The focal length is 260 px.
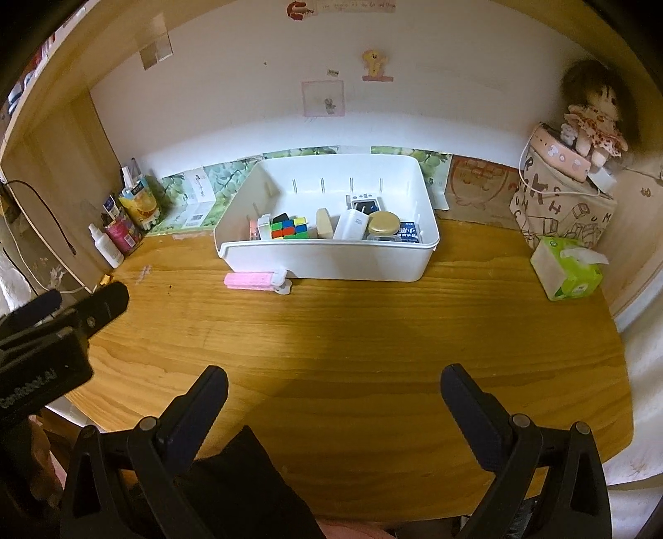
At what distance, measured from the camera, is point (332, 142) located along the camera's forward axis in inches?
16.26

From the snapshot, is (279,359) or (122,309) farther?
(279,359)

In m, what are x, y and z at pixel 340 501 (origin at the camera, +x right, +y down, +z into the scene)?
(0.005, 0.224, 0.208)

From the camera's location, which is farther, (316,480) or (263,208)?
(263,208)

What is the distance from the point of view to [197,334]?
34.0 centimetres

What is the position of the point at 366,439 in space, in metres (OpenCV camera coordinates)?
(0.034, 0.161, 0.249)

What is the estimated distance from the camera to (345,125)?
1.255ft

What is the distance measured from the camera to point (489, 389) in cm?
26.1

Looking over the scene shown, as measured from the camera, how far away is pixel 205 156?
0.439 meters

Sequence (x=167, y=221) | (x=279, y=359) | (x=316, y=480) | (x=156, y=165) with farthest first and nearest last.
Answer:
(x=167, y=221), (x=156, y=165), (x=279, y=359), (x=316, y=480)

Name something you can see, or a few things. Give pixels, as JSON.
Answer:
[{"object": "doll", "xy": [593, 118]}]

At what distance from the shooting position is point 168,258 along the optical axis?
1.463 feet

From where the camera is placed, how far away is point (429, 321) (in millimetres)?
324

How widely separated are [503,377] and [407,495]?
0.187 meters

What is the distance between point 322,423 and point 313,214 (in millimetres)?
355

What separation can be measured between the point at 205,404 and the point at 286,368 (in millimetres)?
228

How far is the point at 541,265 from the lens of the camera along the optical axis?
0.329 m

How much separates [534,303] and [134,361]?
0.661 m
